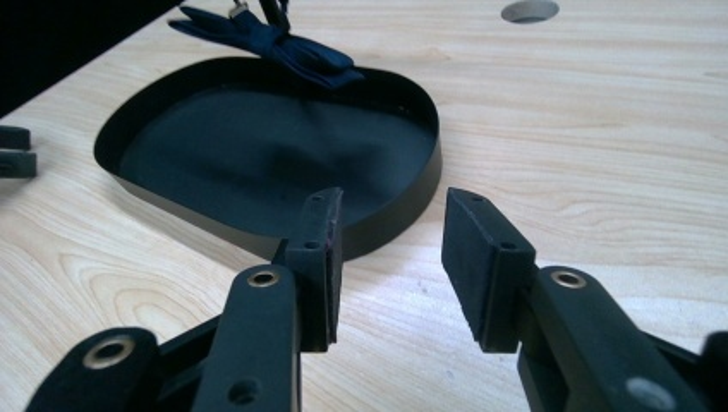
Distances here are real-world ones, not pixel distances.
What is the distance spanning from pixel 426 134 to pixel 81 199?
0.284m

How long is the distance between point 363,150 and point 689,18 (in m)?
0.269

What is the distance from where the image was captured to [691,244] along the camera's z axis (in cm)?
17.2

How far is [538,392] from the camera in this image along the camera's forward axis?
0.066 metres

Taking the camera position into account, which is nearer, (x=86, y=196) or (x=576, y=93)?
(x=576, y=93)

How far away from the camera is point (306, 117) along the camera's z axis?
304 millimetres

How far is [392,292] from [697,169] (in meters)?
0.175

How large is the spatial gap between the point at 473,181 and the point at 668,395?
18.7 cm

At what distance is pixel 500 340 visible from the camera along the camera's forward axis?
80mm

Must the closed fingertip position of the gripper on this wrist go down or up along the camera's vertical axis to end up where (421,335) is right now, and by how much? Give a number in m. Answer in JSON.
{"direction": "down", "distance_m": 0.054}

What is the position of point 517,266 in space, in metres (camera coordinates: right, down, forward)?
(0.030, 0.012, 0.073)

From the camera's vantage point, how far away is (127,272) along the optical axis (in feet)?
0.790

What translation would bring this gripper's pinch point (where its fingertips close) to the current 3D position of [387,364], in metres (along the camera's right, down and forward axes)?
(0.002, 0.065, 0.055)

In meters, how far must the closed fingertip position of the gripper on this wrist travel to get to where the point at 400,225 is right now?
0.095

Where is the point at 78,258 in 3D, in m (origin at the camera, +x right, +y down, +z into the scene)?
(-0.201, 0.037, 0.261)

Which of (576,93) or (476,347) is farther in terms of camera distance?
(576,93)

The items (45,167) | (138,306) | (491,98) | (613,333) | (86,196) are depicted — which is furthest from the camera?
(45,167)

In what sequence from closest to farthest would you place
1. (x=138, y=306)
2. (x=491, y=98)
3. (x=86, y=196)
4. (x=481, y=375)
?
(x=481, y=375), (x=138, y=306), (x=491, y=98), (x=86, y=196)

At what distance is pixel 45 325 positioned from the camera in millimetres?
227

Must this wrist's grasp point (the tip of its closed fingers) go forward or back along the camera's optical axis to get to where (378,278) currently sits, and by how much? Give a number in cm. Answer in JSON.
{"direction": "forward", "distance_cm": 8.5}

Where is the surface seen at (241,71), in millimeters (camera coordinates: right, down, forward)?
(-116, -128, 354)

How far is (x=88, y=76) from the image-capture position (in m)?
0.487

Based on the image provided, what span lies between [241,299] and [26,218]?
35.2 centimetres

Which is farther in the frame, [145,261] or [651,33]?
[651,33]

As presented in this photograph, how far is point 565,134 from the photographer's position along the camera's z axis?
23.3 cm

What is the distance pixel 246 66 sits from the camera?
1.138 ft

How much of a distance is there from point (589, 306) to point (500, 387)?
109 mm
